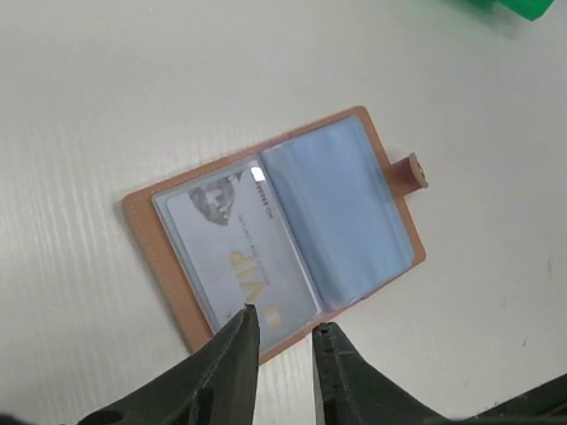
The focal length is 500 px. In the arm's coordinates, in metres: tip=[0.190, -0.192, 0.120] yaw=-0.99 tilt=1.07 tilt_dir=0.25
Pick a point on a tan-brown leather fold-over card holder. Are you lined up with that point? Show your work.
Tan-brown leather fold-over card holder: pixel (292, 226)
Spot straight below the gripper: (184, 328)
Error right in the image ≈ 0.056 m
Error up in the image ≈ 0.053 m
Image right, in the arm's axes = (cos(yaw), sin(yaw)) = (cos(-0.99), sin(-0.99)) = (0.549, -0.836)
Image up, in the arm's axes = (-sin(yaw), cos(yaw)) = (0.836, 0.549)
Move = error right × image right + error up × image up = 0.056 × (0.549, -0.836) + 0.053 × (0.836, 0.549) = (0.075, -0.018) m
Goal = tip + move = (0.190, -0.192) + (0.075, -0.018) = (0.265, -0.210) m
Length of the move = √(0.075² + (-0.018)²) = 0.077 m
Lined up (within 0.02 m)? 0.077 ≥ 0.02, so no
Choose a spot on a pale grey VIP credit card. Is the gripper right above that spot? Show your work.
Pale grey VIP credit card: pixel (227, 228)
Spot straight below the gripper: (184, 328)
Error right in the image ≈ 0.019 m
Error up in the image ≈ 0.049 m
Image right, in the arm's axes = (cos(yaw), sin(yaw)) = (cos(-0.99), sin(-0.99)) = (0.549, -0.836)
Image up, in the arm's axes = (-sin(yaw), cos(yaw)) = (0.836, 0.549)
Move = error right × image right + error up × image up = 0.019 × (0.549, -0.836) + 0.049 × (0.836, 0.549) = (0.051, 0.011) m
Goal = tip + move = (0.190, -0.192) + (0.051, 0.011) = (0.241, -0.181) m
Length of the move = √(0.051² + 0.011²) = 0.052 m
Lined up (within 0.02 m)? 0.052 ≥ 0.02, so no
